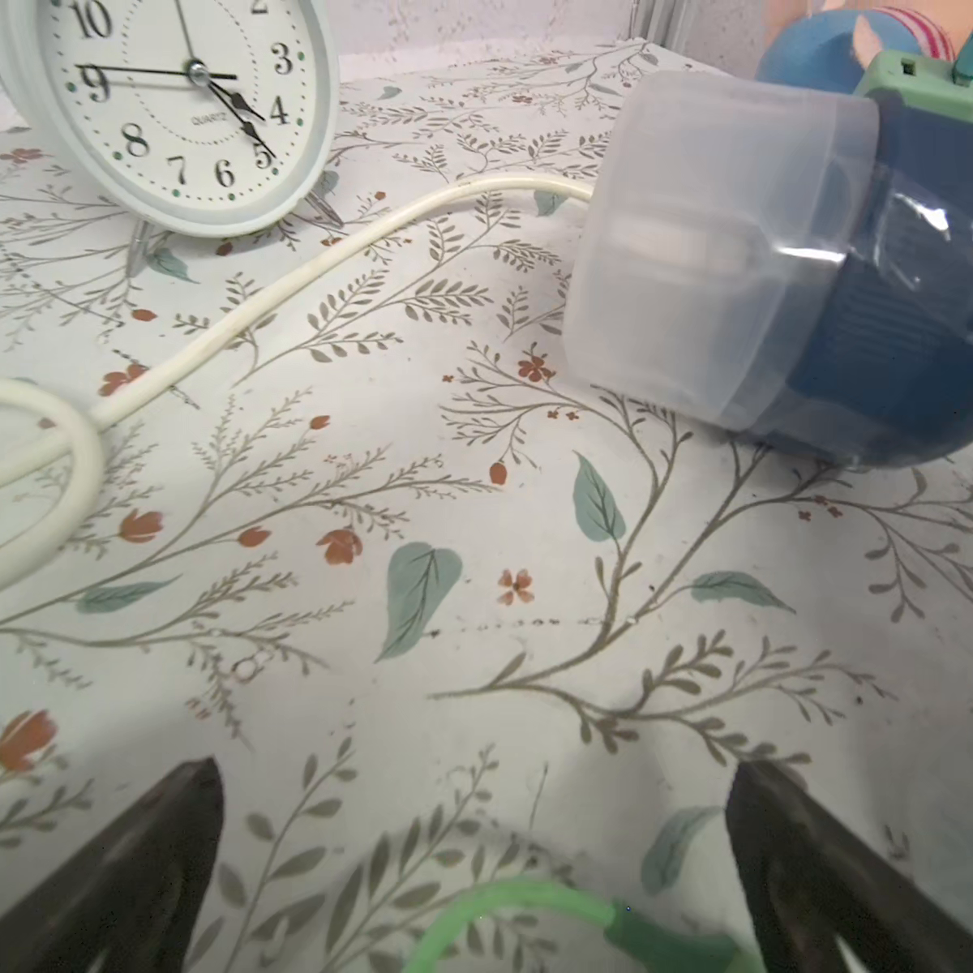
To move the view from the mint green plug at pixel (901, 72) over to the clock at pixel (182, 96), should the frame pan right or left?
left
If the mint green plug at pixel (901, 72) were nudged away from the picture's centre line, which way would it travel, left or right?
right
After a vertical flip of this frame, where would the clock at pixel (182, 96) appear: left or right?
left
